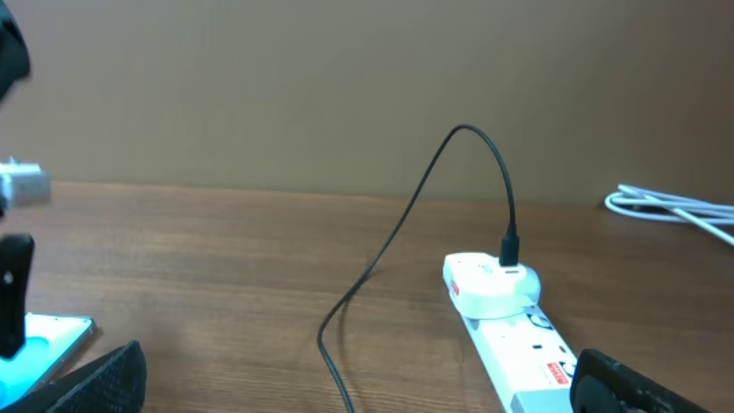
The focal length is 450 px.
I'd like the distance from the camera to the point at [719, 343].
Its depth is about 38.5 centimeters.
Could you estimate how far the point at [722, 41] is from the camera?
Approximately 54.3 centimeters.
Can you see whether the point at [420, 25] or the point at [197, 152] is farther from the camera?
It would be the point at [197, 152].
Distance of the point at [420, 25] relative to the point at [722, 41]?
Around 36.8 centimeters.
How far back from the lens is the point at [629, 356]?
36.7 centimeters, roughly.
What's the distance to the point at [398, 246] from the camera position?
Roughly 51.7 centimeters.
